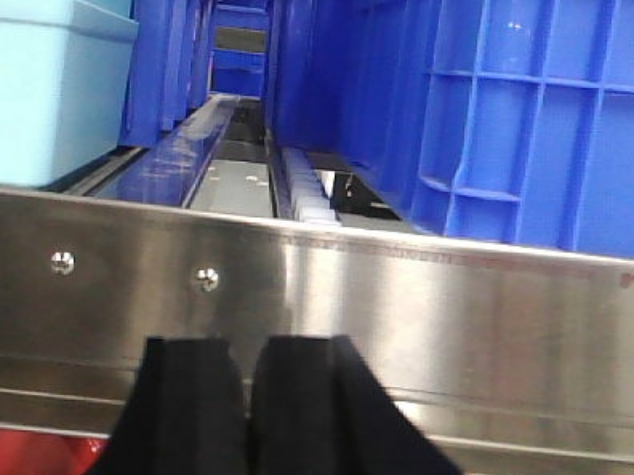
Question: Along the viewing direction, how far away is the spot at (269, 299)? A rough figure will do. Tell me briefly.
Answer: Estimated at 0.31 meters.

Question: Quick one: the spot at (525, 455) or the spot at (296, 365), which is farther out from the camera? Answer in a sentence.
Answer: The spot at (525, 455) is further.

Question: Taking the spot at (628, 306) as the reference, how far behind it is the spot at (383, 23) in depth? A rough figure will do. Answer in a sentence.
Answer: I'd say 0.24 meters.

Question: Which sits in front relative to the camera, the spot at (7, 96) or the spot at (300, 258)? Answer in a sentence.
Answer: The spot at (300, 258) is nearer the lens.

